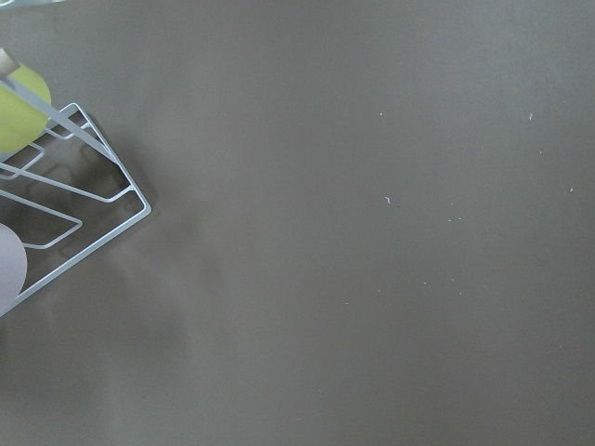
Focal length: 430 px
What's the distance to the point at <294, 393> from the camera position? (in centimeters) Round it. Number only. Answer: 38
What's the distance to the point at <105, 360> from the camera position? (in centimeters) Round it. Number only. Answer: 39
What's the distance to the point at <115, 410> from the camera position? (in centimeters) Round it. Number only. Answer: 38
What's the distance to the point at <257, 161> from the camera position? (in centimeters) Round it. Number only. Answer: 42
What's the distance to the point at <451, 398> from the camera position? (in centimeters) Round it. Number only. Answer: 38
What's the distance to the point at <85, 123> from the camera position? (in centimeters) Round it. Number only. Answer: 42
